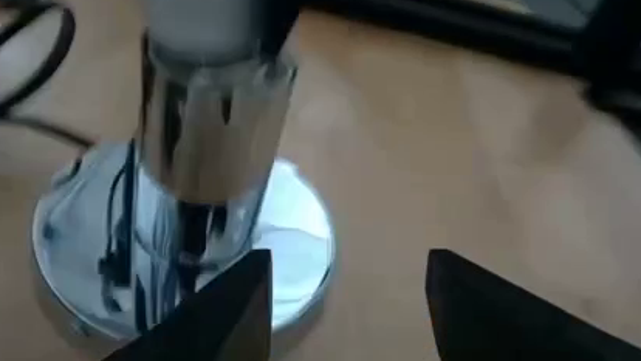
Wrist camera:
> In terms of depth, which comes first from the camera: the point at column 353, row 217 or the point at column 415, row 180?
The point at column 353, row 217.
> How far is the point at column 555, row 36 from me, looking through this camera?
415mm.
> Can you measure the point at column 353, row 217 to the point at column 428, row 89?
153mm.
